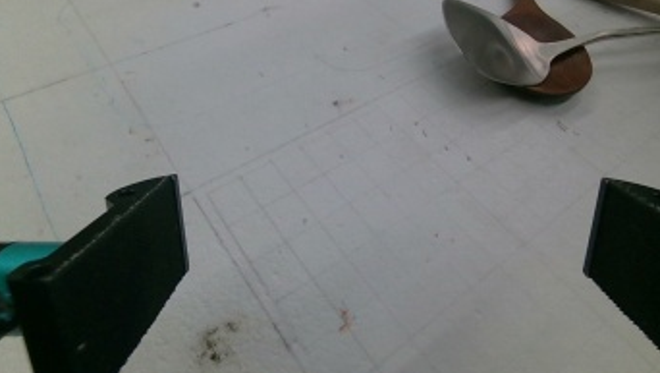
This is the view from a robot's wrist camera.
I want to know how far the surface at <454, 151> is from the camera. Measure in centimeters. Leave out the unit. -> 24.7
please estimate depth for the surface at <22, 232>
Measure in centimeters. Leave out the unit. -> 20.8
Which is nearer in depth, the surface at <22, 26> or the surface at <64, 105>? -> surface at <64, 105>
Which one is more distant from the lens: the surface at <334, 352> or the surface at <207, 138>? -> surface at <207, 138>
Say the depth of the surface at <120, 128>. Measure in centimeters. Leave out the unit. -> 24.9
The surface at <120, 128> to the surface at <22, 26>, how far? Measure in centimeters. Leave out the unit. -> 13.9
